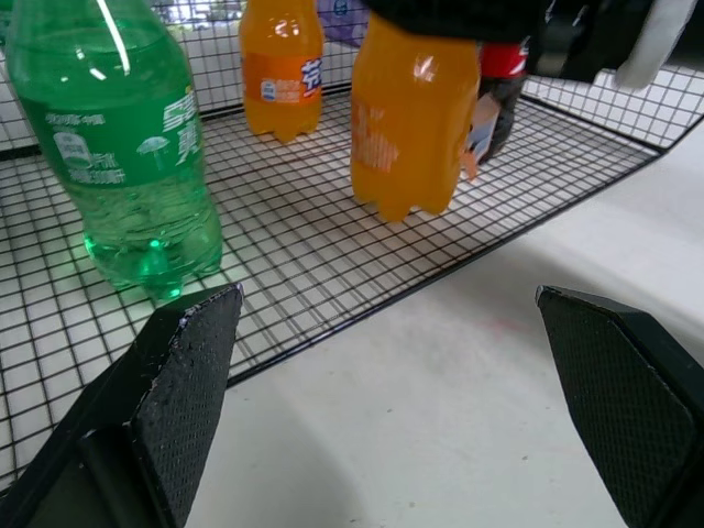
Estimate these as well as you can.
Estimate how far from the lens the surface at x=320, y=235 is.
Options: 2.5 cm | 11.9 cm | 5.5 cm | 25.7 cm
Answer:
25.7 cm
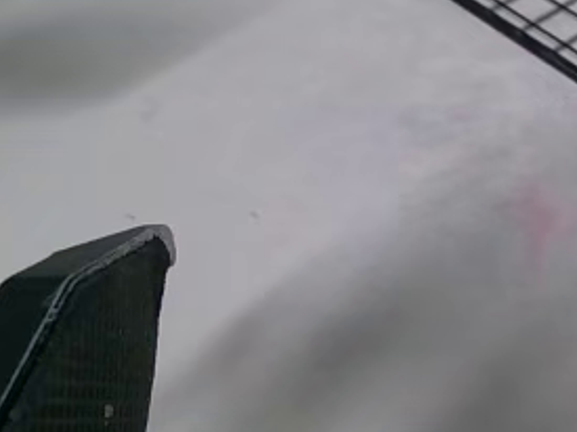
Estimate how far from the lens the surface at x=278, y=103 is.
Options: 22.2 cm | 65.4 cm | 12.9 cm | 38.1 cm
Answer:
22.2 cm
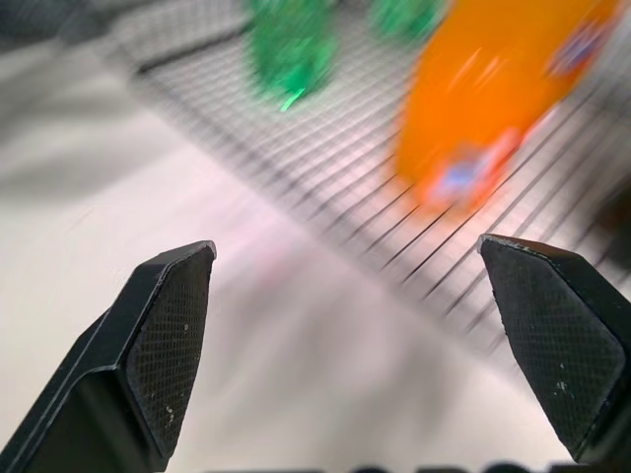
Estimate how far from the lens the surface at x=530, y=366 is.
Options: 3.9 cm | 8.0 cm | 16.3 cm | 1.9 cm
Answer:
8.0 cm
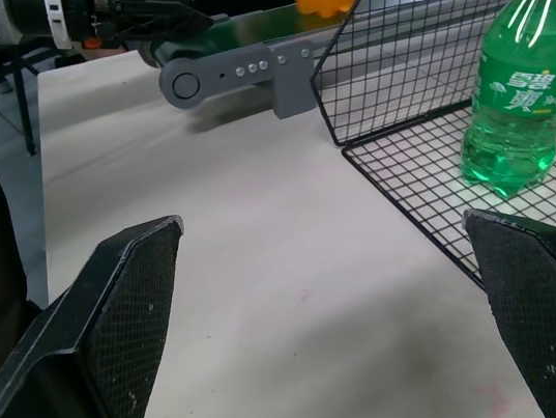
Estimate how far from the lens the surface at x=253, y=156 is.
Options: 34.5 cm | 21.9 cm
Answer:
34.5 cm
